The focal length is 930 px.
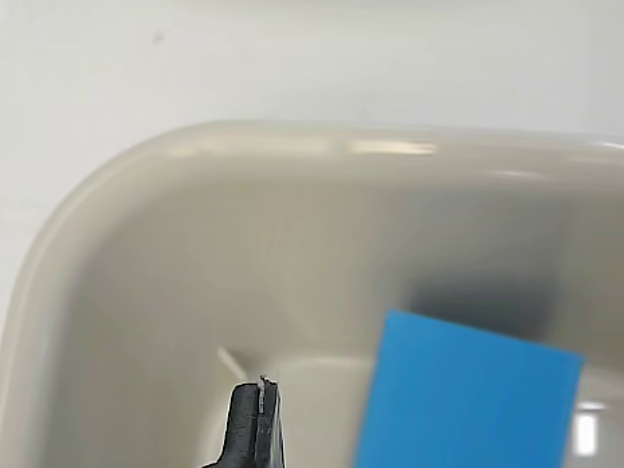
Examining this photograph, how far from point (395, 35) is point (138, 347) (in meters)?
0.152

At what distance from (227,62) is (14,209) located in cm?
9.2

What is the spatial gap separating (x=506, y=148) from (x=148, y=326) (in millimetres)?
100

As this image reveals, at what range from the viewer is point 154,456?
0.242m

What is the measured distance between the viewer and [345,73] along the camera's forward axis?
315 millimetres

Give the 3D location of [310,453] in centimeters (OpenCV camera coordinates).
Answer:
(-0.1, 6.3, 26.0)

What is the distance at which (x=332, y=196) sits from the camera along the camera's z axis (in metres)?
0.206

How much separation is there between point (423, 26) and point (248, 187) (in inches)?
5.56

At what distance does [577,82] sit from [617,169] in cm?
12.2

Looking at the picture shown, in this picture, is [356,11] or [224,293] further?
[356,11]

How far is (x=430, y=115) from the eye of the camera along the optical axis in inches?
11.93

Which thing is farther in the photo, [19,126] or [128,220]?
[19,126]

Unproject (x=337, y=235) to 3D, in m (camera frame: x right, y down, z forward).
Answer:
(0.006, 0.000, 0.219)

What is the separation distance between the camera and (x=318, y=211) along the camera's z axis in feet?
0.692

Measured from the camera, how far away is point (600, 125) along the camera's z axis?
0.965ft

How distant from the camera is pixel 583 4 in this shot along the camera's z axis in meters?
0.316

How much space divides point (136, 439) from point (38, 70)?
167 mm

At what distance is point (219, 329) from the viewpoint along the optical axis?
0.255 meters

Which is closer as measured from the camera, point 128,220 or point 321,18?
point 128,220

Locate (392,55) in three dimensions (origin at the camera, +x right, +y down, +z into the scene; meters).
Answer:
(0.027, -0.062, 0.315)

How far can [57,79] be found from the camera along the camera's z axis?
0.332 meters
